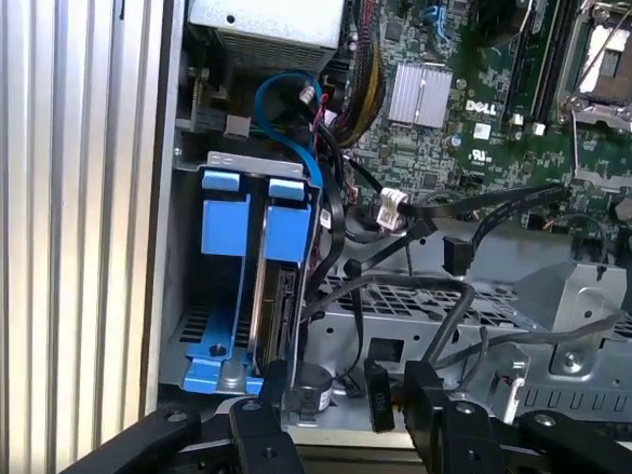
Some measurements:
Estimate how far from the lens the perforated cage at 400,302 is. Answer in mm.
about 320 mm
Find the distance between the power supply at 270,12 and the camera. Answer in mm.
about 175 mm
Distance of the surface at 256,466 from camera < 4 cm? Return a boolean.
false
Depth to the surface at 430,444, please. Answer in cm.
about 11.0 cm
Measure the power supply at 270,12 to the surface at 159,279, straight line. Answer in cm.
about 12.4 cm
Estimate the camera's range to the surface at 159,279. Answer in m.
about 0.192 m
